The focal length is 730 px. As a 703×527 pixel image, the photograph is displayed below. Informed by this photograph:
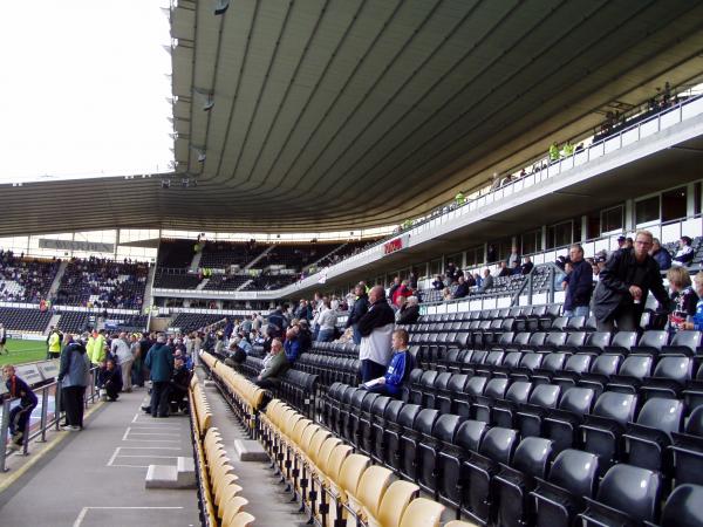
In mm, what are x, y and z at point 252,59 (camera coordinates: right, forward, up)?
(-3320, 24500, 6855)

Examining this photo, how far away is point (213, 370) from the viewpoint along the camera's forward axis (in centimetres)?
2002

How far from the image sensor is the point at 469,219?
84.9 feet

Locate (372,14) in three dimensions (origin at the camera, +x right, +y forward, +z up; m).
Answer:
(0.59, 20.95, 7.14)

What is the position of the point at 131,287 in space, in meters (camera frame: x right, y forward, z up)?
(-19.06, 63.41, -2.08)

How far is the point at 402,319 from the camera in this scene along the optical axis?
13.0 metres

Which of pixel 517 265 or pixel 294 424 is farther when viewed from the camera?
pixel 517 265

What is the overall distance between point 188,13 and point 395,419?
18.2 meters

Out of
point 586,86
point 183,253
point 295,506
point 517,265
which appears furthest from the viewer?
point 183,253

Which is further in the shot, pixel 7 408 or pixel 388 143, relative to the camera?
pixel 388 143

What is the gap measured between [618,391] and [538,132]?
26143 mm

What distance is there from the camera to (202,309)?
6231cm

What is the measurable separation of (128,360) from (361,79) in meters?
12.4

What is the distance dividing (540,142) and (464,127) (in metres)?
3.80

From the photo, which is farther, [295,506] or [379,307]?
[379,307]

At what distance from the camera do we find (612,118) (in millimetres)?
25562

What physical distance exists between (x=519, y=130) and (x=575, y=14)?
983 cm

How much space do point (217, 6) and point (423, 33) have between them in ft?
20.5

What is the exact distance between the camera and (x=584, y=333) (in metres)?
7.96

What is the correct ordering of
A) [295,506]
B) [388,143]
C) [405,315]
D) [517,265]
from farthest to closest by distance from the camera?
[388,143] → [517,265] → [405,315] → [295,506]

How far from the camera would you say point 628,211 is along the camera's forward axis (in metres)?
20.4

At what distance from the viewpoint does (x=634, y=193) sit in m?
19.6

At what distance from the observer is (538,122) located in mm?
28516
